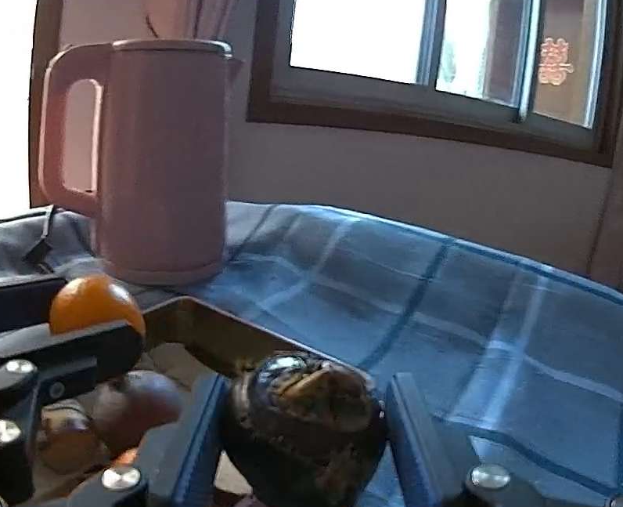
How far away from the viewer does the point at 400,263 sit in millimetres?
451

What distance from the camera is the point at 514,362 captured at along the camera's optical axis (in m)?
0.343

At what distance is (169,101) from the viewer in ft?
1.302

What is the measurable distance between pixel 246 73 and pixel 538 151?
124.9cm

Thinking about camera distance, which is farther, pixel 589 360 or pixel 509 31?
pixel 509 31

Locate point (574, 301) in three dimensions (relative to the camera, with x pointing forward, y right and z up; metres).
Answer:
(0.382, 0.236, -0.042)

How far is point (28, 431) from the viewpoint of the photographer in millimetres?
89

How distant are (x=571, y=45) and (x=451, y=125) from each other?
102.3 cm

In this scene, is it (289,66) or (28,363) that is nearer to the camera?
(28,363)

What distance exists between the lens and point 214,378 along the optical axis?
0.112 meters

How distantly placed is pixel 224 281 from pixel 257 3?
91.4 cm

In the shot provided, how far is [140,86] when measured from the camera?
0.386 meters

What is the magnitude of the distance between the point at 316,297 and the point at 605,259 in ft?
7.450

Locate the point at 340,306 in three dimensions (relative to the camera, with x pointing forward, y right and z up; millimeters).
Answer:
(422, 25, -47)

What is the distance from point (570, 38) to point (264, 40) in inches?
62.61

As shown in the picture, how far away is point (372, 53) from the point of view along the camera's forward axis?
4.616 ft

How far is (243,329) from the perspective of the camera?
29.9 centimetres

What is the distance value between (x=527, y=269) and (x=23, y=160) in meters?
1.149

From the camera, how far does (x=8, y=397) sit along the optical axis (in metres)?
0.095

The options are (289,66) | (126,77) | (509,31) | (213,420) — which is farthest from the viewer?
(509,31)

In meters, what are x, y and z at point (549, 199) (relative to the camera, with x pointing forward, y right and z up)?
(1.890, 1.034, 0.238)

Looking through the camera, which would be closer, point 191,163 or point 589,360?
point 589,360

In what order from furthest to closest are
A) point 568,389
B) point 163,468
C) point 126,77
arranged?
1. point 126,77
2. point 568,389
3. point 163,468
